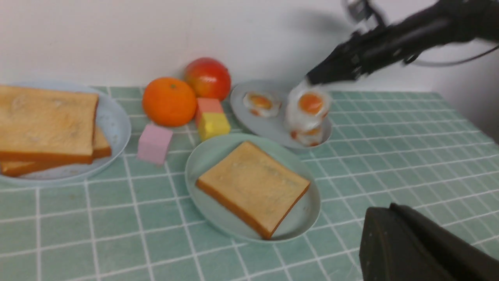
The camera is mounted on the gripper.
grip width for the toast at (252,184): 114 millimetres
